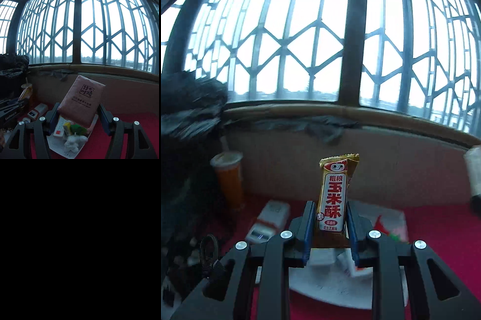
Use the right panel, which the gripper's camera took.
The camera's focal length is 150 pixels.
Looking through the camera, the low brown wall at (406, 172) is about 42.4 cm away.
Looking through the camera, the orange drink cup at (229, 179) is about 34.5 cm away.
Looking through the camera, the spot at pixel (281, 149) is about 41.9 cm away.
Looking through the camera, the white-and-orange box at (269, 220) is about 33.9 cm away.
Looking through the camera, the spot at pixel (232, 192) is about 36.7 cm away.
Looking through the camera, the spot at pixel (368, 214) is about 41.2 cm away.
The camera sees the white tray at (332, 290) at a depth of 22.1 cm.
